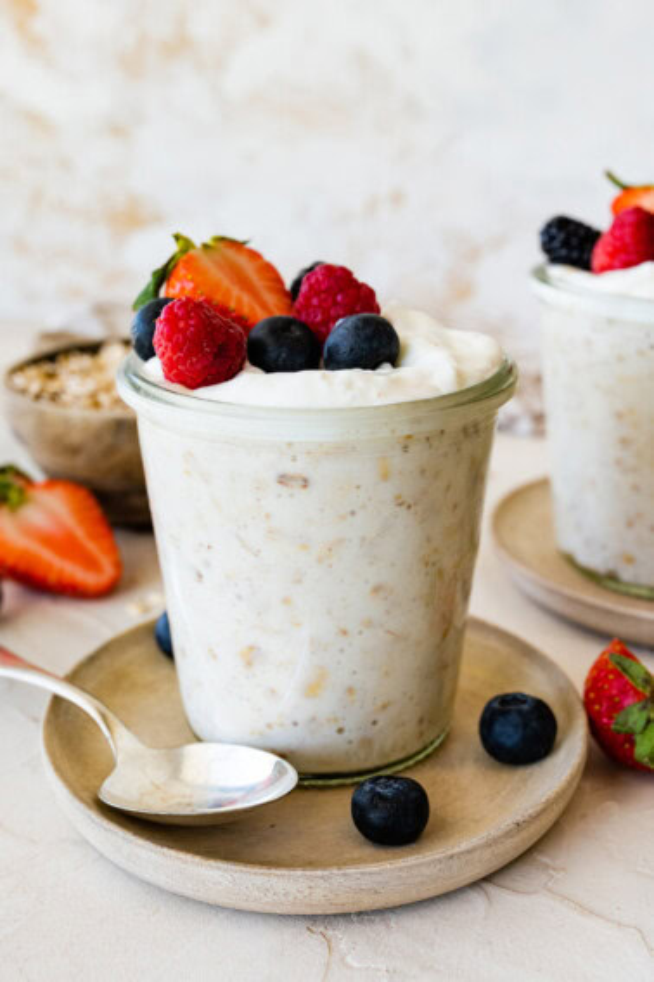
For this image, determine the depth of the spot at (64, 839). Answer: 39.7cm.
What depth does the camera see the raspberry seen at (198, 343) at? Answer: About 37.0cm.
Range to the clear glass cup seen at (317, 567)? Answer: Approximately 38.3cm.
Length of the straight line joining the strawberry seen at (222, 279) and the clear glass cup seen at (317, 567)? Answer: Somewhere around 7.5cm.
